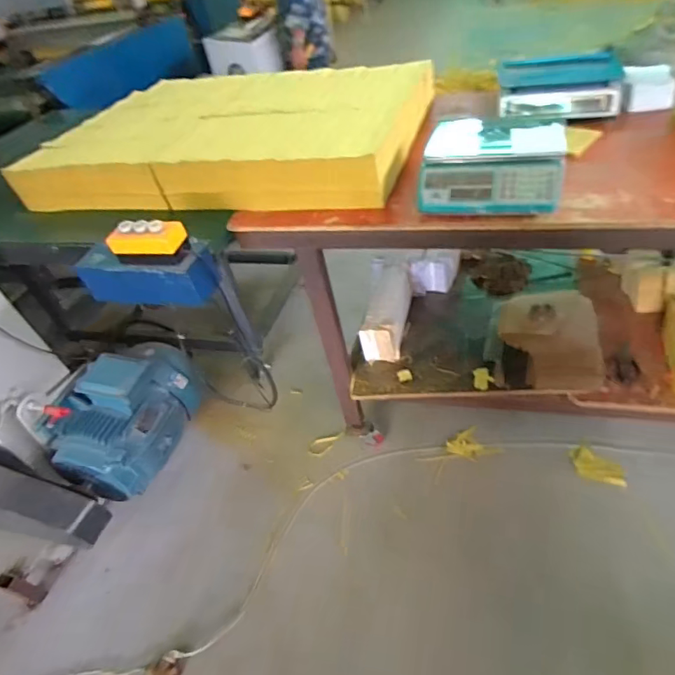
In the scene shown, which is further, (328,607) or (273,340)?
(273,340)

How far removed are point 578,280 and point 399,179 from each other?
32.37 inches

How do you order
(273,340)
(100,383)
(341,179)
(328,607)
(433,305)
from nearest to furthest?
(341,179) → (328,607) → (100,383) → (433,305) → (273,340)

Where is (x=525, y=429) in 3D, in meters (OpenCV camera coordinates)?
(0.637, 0.313, 1.524)

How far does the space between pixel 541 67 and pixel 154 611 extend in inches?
71.90

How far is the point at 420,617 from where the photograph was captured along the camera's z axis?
1.240 meters

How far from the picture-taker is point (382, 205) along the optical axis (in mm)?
1092

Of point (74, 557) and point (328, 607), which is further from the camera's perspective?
point (74, 557)

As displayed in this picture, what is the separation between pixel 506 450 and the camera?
4.981ft

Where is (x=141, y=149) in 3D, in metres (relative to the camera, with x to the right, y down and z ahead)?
(-0.512, -0.492, 1.332)

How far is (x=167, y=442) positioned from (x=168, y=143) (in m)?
0.870

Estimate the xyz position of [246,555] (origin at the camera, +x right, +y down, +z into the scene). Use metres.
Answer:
(-0.270, 0.662, 1.413)

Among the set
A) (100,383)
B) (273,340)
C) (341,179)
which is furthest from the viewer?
(273,340)

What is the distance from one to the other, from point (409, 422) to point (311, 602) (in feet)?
2.209

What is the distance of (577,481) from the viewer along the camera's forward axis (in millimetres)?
1415

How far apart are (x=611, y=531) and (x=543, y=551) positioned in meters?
0.205

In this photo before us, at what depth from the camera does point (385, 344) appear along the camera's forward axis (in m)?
1.442

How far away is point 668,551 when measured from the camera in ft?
3.951

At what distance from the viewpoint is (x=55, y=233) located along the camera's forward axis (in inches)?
56.09

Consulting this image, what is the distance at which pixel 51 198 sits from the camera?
134.9cm

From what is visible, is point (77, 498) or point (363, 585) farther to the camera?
point (77, 498)

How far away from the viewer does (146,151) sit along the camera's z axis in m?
1.324

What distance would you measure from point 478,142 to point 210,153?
691 millimetres
